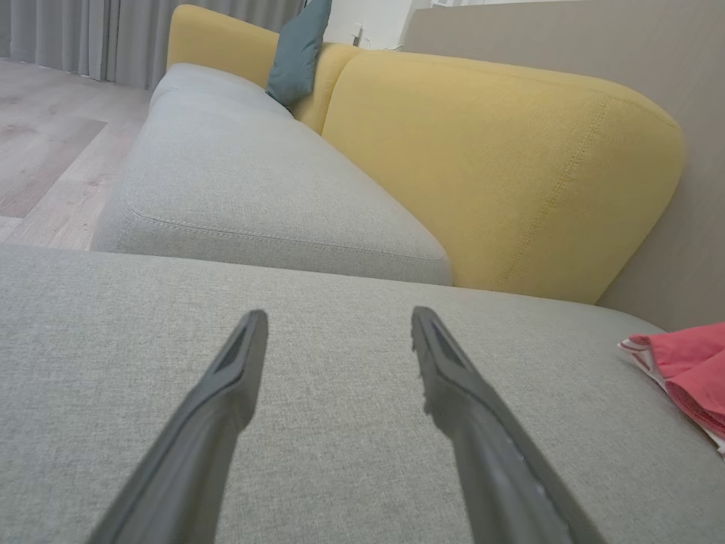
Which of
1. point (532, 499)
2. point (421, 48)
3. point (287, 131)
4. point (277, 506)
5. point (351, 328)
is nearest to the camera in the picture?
point (532, 499)

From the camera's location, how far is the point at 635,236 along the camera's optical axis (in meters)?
0.70

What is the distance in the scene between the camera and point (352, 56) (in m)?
1.48

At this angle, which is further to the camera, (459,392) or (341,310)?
(341,310)

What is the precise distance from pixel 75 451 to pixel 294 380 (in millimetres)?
110

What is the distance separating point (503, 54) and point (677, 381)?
3.630 feet

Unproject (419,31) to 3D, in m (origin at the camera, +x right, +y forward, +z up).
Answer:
(0.233, 1.562, 0.992)

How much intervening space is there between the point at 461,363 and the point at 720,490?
1.049ft

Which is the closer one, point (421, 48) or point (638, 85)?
point (638, 85)

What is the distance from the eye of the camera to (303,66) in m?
1.59

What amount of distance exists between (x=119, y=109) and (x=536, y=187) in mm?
2483

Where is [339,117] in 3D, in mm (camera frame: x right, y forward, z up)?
(-84, 1351, 557)

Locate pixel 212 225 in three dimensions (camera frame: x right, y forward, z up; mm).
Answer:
(-193, 466, 60)

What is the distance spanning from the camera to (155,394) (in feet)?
0.58

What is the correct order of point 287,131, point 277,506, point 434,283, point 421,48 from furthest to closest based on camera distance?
point 421,48 > point 287,131 > point 434,283 > point 277,506

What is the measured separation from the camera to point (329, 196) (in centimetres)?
63.2

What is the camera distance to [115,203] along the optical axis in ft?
1.53

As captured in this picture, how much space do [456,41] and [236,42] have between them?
1.57m

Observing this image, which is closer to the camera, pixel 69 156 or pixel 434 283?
pixel 434 283

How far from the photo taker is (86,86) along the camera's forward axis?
2.40 m

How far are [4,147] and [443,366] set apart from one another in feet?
5.82

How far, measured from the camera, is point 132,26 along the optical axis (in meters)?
2.72

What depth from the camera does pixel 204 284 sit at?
11.24 inches
